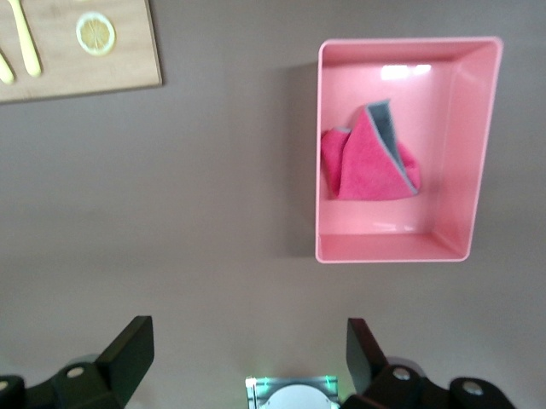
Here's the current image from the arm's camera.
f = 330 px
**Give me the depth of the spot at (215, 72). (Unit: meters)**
0.536 m.

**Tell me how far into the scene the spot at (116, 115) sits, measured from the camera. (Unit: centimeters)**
55.8 cm.

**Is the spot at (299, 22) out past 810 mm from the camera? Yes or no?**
No.

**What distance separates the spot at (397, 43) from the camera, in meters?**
0.443 m.

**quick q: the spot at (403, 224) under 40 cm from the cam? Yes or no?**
No.

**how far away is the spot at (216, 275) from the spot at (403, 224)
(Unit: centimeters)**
36.5 cm.

